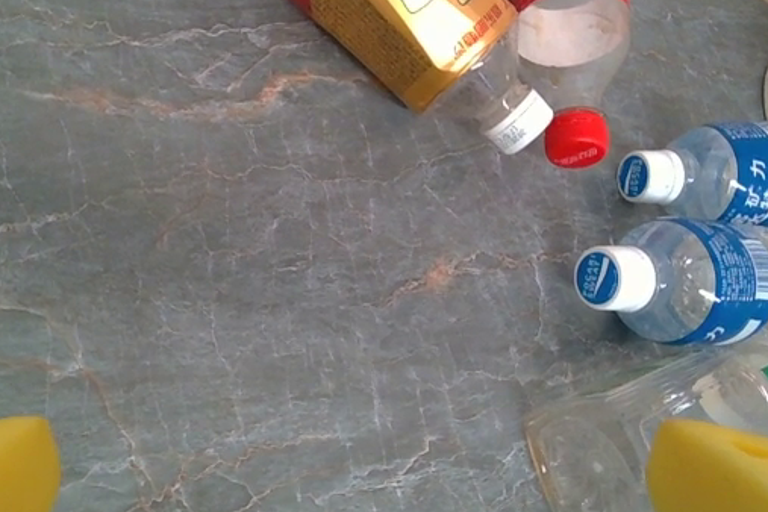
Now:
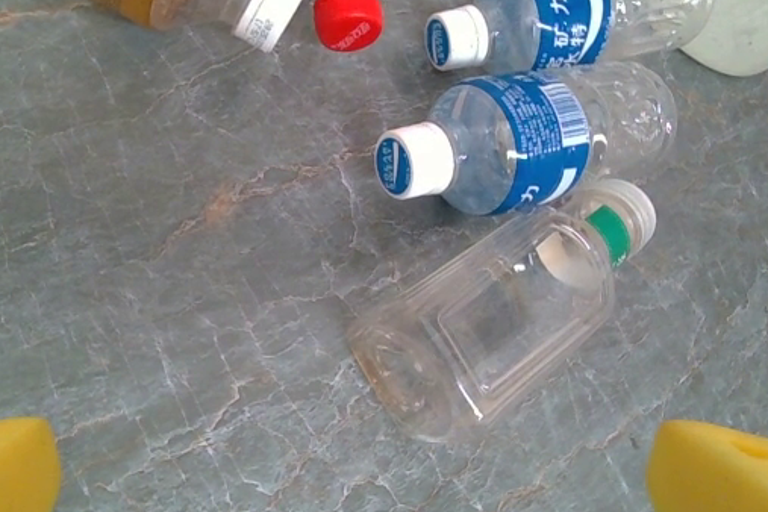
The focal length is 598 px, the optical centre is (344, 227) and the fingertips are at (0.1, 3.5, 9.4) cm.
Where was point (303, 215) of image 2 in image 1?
[501, 301]
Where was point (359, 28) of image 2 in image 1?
[588, 151]
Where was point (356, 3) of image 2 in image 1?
[591, 130]
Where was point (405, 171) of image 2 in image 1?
[611, 285]
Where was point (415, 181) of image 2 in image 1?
[619, 296]
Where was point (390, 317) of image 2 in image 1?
[582, 412]
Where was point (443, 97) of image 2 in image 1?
[642, 227]
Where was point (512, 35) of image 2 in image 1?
[703, 185]
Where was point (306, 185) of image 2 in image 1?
[507, 275]
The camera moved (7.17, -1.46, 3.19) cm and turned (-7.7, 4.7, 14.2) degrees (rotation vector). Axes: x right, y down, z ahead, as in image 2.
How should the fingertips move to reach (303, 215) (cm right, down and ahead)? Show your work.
Match in image 1: (501, 301)
Lens distortion: small
With the camera's turn undone = (501, 301) rotated by (7.7, -4.7, -14.2) degrees = (453, 187)
Parallax in x = 453 - 303 = 150 px
Pixels from centre = 453 - 344 = 109 px
Depth = (focal length × move right - pixels from centre × move ahead) / parallax = (598 × 7.17 - 109 × 3.19) / 150 = (4287.66 - 347.71) / 150 = 3939.95 / 150 = 26.3 cm
Right of the camera = (x - centre x) × depth / focal length = (303 - 344) × 26.3 / 598 = -1.8 cm
Down from the camera = (y - centre y) × depth / focal length = (215 - 227) × 26.3 / 598 = -0.5 cm
Offset = (right, down, depth) - fingertips = (-1.8, -0.5, 26.3) - (0.1, 3.5, 9.4) = (-1.9, -4.0, 16.9) cm
If I closed now, would that point be between the fingertips? no
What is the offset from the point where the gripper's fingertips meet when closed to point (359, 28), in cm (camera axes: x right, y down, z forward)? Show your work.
Match in image 1: (588, 151)
Lens distortion: small
With the camera's turn undone = (588, 151) rotated by (7.7, -4.7, -14.2) degrees = (504, 19)
Parallax in x = 504 - 359 = 145 px
Pixels from centre = 504 - 344 = 160 px
Depth = (focal length × move right - pixels from centre × move ahead) / parallax = (598 × 7.17 - 160 × 3.19) / 145 = (4287.66 - 510.4) / 145 = 3777.26 / 145 = 26.1 cm
Right of the camera = (x - centre x) × depth / focal length = (359 - 344) × 26.1 / 598 = 0.7 cm
Down from the camera = (y - centre y) × depth / focal length = (28 - 227) × 26.1 / 598 = -8.7 cm
Offset = (right, down, depth) - fingertips = (0.7, -8.7, 26.1) - (0.1, 3.5, 9.4) = (0.6, -12.2, 16.7) cm
If I closed now, would that point be between the fingertips? no
